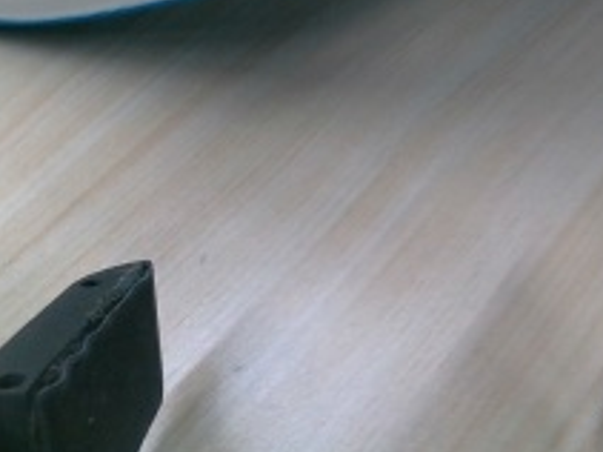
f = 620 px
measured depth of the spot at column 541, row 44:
6.3 in
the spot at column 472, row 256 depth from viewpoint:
5.2 in
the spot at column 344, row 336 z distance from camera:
4.9 in
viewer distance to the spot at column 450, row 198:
5.5 in
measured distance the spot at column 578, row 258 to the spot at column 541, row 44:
2.5 in
